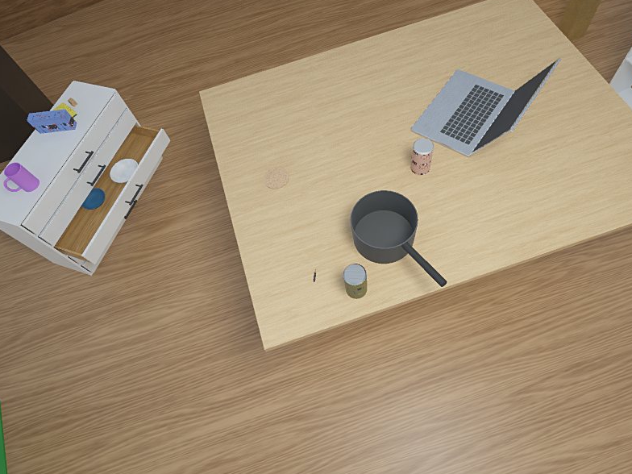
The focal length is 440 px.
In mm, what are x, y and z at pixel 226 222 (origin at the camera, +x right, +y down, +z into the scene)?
(-455, -71, 2241)

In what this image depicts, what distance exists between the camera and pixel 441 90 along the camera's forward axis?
1.651 meters

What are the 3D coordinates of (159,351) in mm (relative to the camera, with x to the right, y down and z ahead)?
(-698, 511, 1973)

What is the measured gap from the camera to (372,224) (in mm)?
1436

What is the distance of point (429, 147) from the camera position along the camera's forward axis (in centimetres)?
140.4

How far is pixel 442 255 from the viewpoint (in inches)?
53.65

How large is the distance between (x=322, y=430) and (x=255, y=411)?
0.284 m

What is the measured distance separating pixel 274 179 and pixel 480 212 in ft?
2.307

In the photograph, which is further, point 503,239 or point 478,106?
point 478,106

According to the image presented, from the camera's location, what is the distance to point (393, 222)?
143.1 cm

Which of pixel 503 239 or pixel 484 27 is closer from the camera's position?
pixel 503 239

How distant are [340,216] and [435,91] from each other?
63.9 centimetres

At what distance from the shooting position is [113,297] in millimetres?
2126

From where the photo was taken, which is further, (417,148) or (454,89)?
(454,89)

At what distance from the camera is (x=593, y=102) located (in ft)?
5.107

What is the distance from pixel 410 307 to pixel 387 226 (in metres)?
0.632

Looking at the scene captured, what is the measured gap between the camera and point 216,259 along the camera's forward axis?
215.2cm
